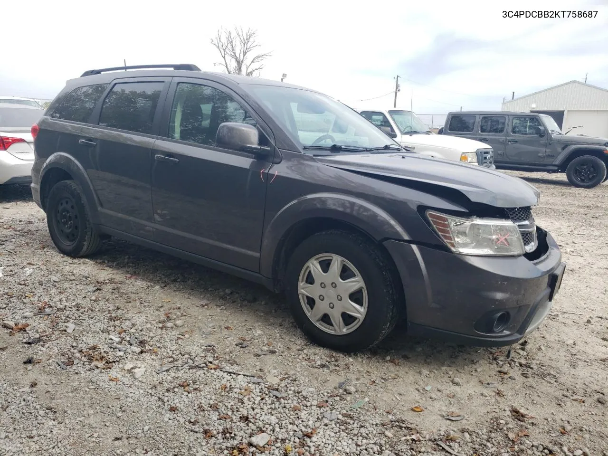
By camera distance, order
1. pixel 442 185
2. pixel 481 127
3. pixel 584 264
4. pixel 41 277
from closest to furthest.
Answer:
pixel 442 185 < pixel 41 277 < pixel 584 264 < pixel 481 127

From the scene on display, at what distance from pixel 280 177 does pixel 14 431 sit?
204 cm

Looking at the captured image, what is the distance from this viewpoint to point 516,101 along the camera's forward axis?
4231 cm

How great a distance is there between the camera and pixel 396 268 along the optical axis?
293 centimetres

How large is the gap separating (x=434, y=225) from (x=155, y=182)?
92.2 inches

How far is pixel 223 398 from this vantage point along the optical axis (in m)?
2.70

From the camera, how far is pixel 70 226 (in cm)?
491

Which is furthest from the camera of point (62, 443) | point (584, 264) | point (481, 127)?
point (481, 127)

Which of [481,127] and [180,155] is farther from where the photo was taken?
[481,127]

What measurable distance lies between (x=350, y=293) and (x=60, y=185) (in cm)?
336

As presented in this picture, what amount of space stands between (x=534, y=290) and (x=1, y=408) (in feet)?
9.69

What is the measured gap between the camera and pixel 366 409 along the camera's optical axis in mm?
2645

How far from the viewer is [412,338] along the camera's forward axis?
3.50 metres

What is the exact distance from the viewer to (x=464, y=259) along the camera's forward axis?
270 centimetres

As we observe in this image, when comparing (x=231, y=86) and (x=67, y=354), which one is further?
(x=231, y=86)

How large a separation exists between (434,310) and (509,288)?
1.39 ft

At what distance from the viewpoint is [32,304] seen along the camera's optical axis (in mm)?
3807

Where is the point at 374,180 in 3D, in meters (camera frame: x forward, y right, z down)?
(3.01, 0.43, -0.29)

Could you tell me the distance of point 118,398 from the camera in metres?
2.65

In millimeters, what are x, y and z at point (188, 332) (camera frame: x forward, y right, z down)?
(3453, -810, 733)

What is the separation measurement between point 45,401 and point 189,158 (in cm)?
193

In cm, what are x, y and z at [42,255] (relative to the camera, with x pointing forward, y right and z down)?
(506, -269, 28)

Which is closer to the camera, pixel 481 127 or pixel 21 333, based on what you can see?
pixel 21 333
